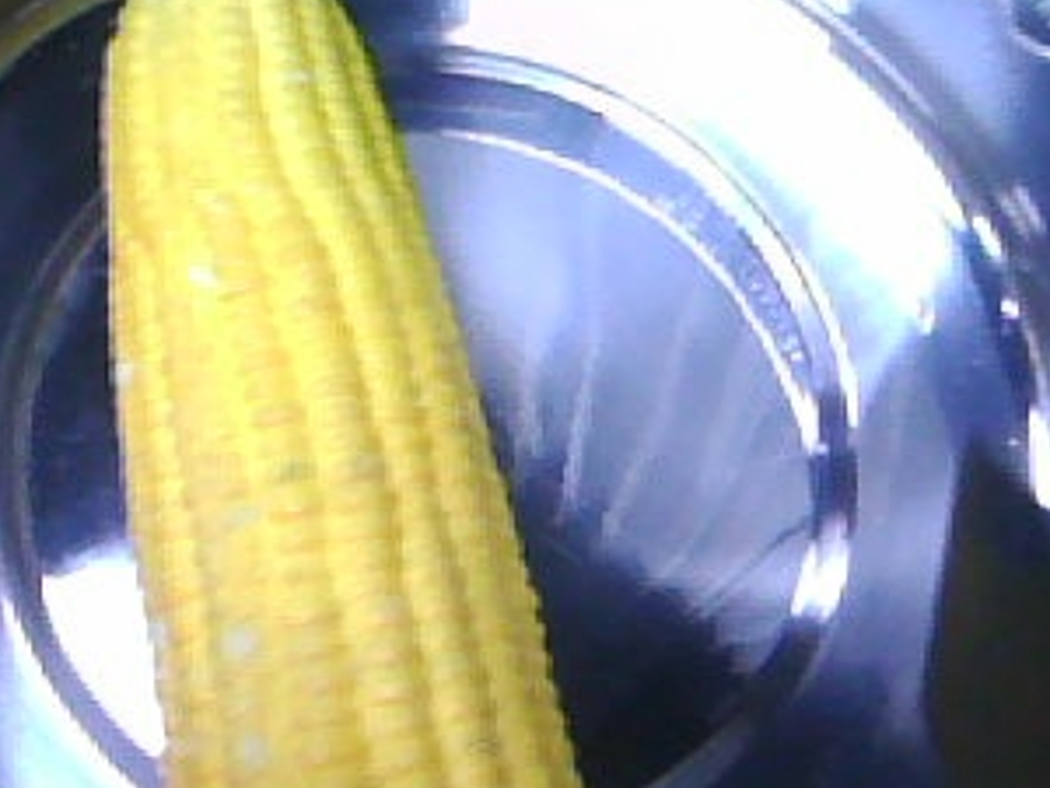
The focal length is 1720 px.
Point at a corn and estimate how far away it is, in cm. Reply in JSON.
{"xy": [369, 772], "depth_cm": 19.8}
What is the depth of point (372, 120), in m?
0.25
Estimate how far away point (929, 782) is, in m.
0.24
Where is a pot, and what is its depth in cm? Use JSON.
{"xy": [922, 43], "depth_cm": 25.9}
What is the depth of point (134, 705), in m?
0.25
